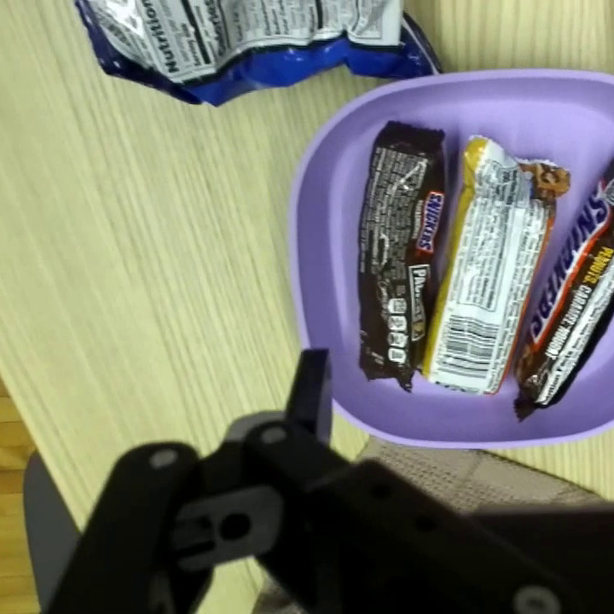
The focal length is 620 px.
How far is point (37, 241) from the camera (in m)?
0.318
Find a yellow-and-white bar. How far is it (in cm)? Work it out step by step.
Pixel: (491, 274)
Endpoints: (443, 385), (519, 160)
Span in the image = sqrt((519 - 443)^2 + (385 - 160)^2) = 237 px
Actual span ≈ 11.4 cm
Distance = focal length * actual span / span in the image = 620 * 11.4 / 237 = 29.8 cm
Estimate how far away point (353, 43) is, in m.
0.239
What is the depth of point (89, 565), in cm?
8.2
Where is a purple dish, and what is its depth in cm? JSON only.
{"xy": [445, 417], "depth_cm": 33.6}
